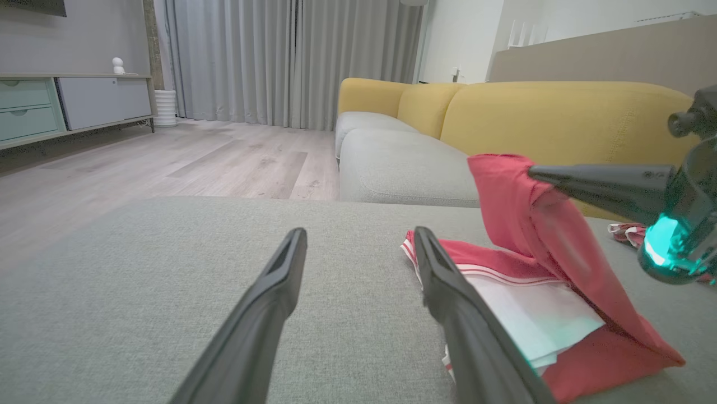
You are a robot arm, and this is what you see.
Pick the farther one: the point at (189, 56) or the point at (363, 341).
point at (189, 56)

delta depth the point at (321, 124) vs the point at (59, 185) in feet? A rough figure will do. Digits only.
8

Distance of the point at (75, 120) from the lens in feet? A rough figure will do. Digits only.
5

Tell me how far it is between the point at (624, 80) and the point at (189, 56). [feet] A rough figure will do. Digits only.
13

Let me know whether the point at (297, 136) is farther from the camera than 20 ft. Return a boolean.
False

